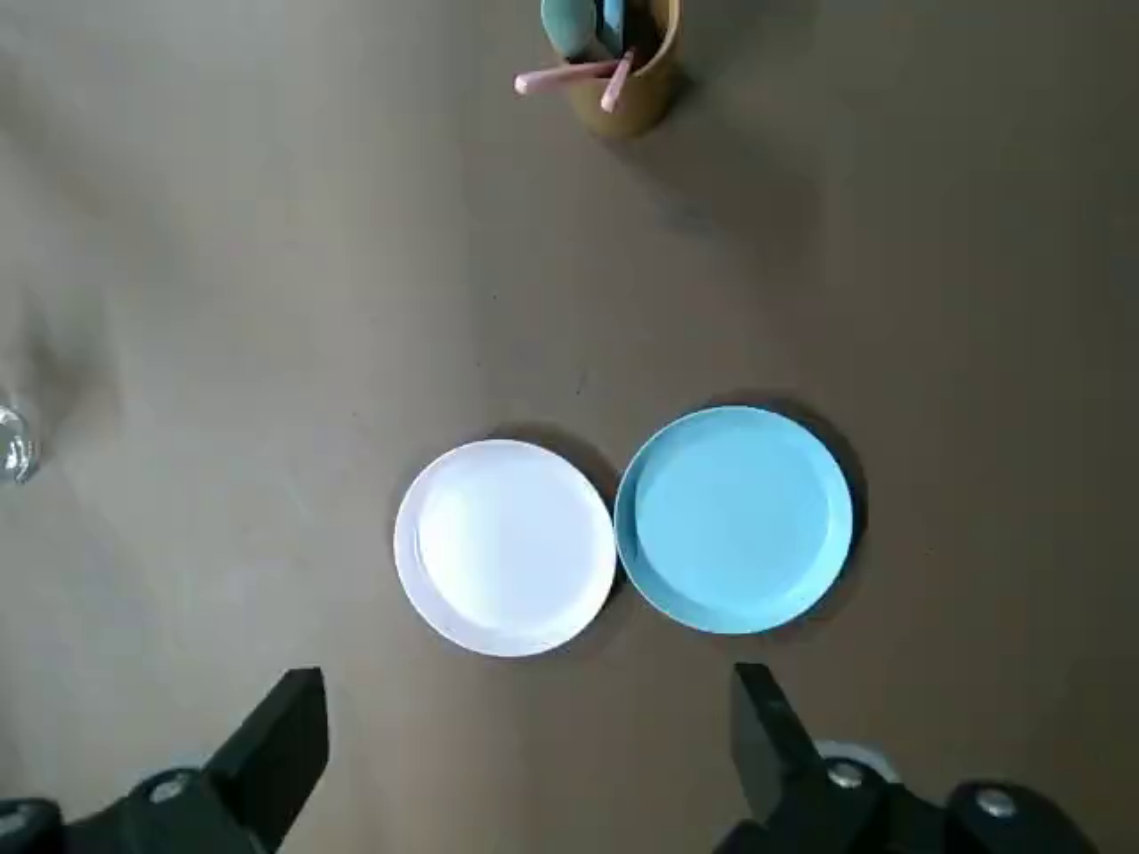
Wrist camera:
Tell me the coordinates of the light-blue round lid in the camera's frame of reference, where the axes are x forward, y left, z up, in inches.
21.7, -5.1, -2.8
